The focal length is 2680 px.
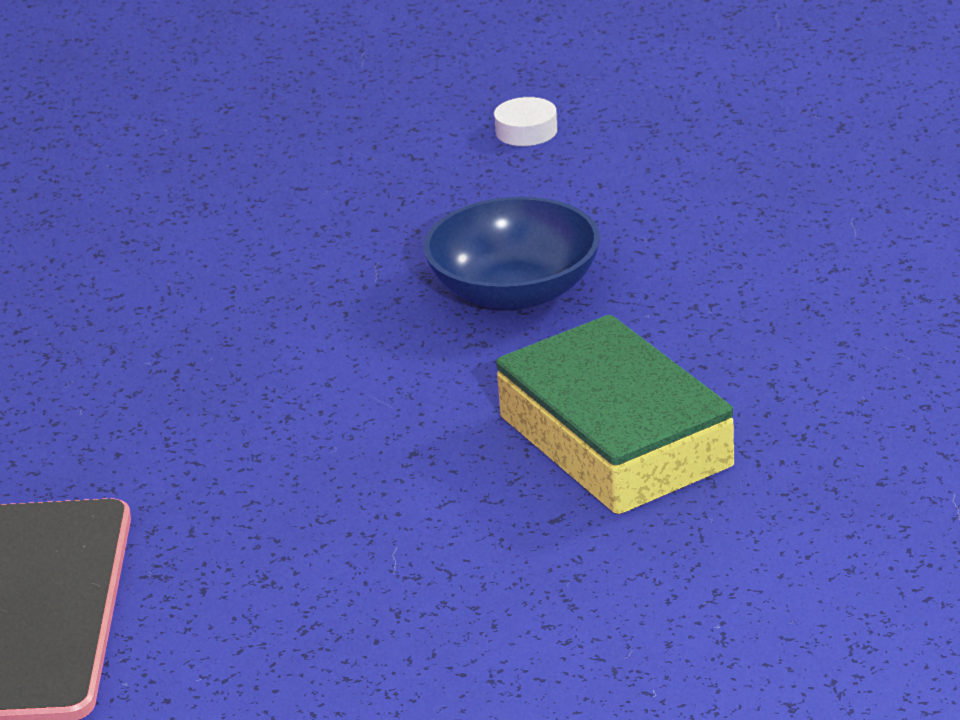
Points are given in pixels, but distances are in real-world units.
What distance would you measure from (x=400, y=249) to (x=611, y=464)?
26.9 cm

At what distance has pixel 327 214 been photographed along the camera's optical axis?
4.782ft

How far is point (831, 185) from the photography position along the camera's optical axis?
1.45 m

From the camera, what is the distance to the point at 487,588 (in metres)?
1.17

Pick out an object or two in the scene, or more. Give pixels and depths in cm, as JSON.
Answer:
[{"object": "cap", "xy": [525, 121], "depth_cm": 150.5}]

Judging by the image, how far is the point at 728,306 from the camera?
135.0cm

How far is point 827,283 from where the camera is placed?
1.36m

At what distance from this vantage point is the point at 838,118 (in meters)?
1.51

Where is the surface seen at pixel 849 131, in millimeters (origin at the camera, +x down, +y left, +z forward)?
(-127, -206, 1495)

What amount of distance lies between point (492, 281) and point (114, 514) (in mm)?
258

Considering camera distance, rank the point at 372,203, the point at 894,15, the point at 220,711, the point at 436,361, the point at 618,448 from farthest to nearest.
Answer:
the point at 894,15 → the point at 372,203 → the point at 436,361 → the point at 618,448 → the point at 220,711

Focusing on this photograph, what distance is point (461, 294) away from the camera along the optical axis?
53.00 inches

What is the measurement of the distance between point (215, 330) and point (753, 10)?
44.9 cm

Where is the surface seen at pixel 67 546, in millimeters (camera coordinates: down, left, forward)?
(84, 185, 1203)

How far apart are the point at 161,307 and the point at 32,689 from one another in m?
0.32

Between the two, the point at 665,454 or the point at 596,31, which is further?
the point at 596,31

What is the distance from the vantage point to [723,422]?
47.89 inches
